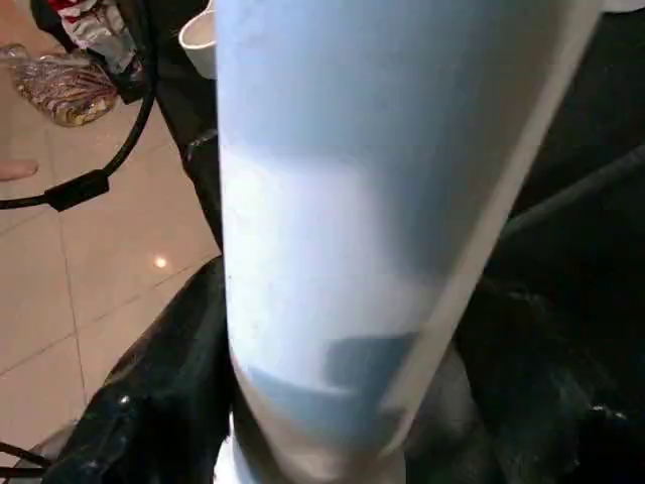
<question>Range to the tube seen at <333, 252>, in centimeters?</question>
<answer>5.1 centimeters</answer>
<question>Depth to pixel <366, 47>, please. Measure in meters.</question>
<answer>0.039 meters</answer>
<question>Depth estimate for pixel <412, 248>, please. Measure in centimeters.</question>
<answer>5.1 centimeters</answer>
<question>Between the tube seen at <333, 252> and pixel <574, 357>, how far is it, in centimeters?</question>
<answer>4.5 centimeters</answer>
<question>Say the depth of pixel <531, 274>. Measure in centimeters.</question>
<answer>23.3 centimeters</answer>
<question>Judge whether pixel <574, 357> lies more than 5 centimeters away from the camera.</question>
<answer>yes</answer>
